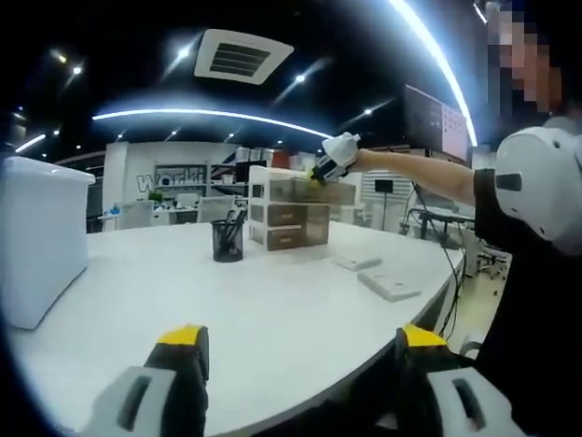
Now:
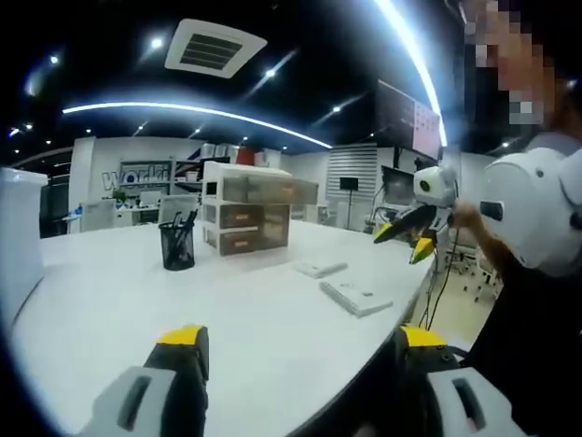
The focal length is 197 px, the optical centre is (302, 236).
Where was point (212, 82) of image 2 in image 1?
[242, 89]
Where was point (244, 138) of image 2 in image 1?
[279, 142]
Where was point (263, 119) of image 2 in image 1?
[296, 124]
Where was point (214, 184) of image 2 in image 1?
[259, 186]
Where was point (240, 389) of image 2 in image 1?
[291, 352]
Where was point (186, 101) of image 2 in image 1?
[218, 107]
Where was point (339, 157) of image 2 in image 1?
hidden
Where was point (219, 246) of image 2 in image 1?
[266, 241]
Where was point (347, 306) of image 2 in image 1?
[381, 293]
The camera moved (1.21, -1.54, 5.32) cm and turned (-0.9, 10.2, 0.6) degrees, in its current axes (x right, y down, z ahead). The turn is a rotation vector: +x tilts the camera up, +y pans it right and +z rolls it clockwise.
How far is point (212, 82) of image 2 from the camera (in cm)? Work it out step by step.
In image 1: (242, 89)
Lens distortion: too large to triangulate
Depth ≈ 218.0 cm
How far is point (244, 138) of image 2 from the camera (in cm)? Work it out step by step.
In image 1: (279, 142)
Lens distortion: too large to triangulate
Depth ≈ 493.3 cm
